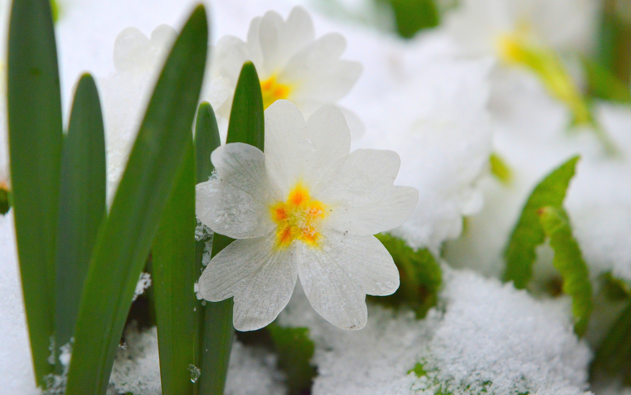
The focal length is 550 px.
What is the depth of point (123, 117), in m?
0.092
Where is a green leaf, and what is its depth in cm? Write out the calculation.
Pixel: (222, 309)
Endpoints: (209, 393), (252, 64)
Span in pixels = √((252 − 209)² + (393 − 64)²) = 332 px
Real span ≈ 5.0 cm
Distance from the camera = focal length × real span / span in pixels = 550 × 5.0 / 332 = 8.3 cm
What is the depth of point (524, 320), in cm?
10.1
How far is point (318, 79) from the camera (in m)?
0.096
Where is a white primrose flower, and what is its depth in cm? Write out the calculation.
Pixel: (301, 219)
Endpoints: (258, 327), (341, 113)
Span in pixels = √((341 − 258)² + (327 − 113)²) = 230 px
Real span ≈ 3.2 cm
Distance from the camera = focal length × real span / span in pixels = 550 × 3.2 / 230 = 7.7 cm
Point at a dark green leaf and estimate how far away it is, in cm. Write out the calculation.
Pixel: (78, 205)
Endpoints: (60, 372), (90, 76)
Span in pixels = √((90 − 60)² + (372 − 76)²) = 298 px
Real span ≈ 4.3 cm
Distance from the camera = focal length × real span / span in pixels = 550 × 4.3 / 298 = 7.9 cm
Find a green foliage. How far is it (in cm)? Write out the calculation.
Pixel: (139, 211)
Endpoints: (76, 394), (202, 6)
Span in pixels = √((202 − 76)² + (394 − 6)²) = 408 px
Real span ≈ 5.2 cm
Distance from the camera = focal length × real span / span in pixels = 550 × 5.2 / 408 = 7.0 cm
